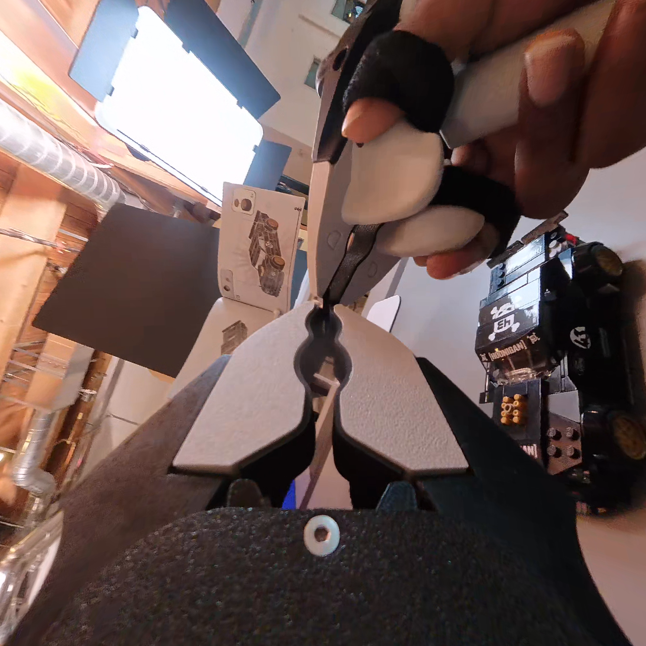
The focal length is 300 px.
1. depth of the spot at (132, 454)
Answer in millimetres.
That's 65 mm.
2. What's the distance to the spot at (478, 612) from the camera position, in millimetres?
Around 40 mm.
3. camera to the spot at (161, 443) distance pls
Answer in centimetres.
The spot at (161, 443) sits about 7 cm away.
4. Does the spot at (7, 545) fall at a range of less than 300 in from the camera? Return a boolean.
true
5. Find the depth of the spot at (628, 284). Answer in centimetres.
Its depth is about 16 cm.
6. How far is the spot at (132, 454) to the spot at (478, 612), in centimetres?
~7 cm
